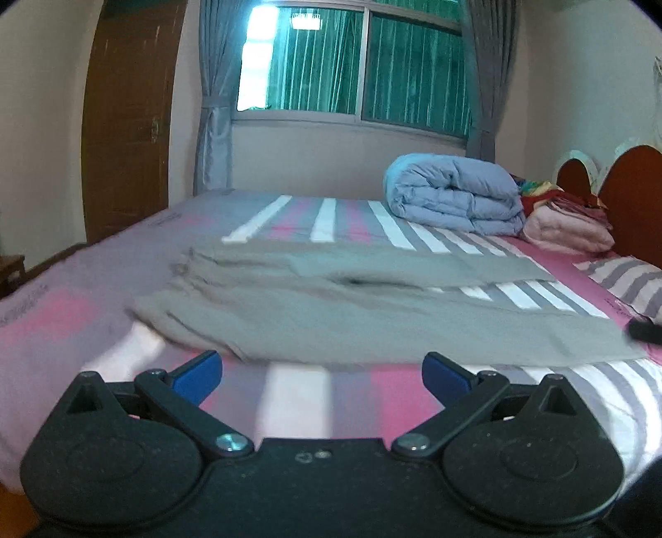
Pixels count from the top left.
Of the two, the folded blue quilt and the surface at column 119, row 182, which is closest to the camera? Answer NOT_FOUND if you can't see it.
The folded blue quilt
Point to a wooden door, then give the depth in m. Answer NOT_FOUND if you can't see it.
column 128, row 124, 1.58 meters
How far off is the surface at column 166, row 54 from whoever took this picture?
1.42 meters
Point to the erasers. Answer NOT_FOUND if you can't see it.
NOT_FOUND
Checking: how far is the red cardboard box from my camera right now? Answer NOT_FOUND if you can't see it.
NOT_FOUND
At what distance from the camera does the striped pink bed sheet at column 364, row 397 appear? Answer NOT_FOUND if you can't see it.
0.27 meters
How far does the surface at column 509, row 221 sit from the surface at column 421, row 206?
0.38 meters
